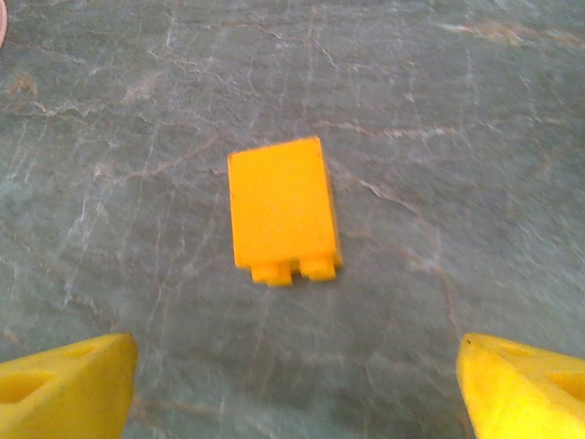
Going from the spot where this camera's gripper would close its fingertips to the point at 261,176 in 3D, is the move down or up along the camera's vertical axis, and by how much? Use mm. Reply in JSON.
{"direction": "up", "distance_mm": 48}

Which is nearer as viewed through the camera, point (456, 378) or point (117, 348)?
point (117, 348)

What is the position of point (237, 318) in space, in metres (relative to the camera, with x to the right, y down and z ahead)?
(-0.023, 0.040, 0.138)

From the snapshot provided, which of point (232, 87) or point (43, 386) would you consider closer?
point (43, 386)

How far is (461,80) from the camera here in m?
0.144

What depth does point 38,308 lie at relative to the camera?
15.7 cm

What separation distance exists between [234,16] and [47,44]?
0.365 ft

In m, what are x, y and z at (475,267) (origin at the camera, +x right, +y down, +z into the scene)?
(0.063, 0.018, 0.126)

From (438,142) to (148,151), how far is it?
128 millimetres

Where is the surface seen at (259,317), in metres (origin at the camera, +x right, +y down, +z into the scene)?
(-0.014, 0.039, 0.137)

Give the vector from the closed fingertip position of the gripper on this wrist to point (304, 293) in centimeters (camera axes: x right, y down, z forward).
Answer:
(0.3, -0.6, 4.2)

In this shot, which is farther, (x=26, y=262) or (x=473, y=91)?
(x=26, y=262)

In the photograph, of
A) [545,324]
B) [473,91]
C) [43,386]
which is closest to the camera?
[43,386]

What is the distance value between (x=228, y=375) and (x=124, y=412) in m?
0.050

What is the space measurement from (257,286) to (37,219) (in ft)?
0.379

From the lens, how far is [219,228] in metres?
0.149

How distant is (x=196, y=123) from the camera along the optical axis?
16.5cm

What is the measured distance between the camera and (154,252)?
15.2 cm

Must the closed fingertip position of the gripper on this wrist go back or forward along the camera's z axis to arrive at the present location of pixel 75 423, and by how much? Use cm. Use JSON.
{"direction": "back", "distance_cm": 2.4}

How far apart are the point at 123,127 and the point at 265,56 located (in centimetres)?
7.7

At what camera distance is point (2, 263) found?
167 millimetres

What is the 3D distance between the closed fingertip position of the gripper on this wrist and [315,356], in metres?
0.039

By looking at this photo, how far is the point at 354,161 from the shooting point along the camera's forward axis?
145 millimetres

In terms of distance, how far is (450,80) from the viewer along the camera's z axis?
0.145m

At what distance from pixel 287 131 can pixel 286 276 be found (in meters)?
0.065

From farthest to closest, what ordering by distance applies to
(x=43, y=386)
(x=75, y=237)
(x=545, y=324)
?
(x=75, y=237)
(x=545, y=324)
(x=43, y=386)

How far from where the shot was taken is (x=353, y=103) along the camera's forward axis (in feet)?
0.496
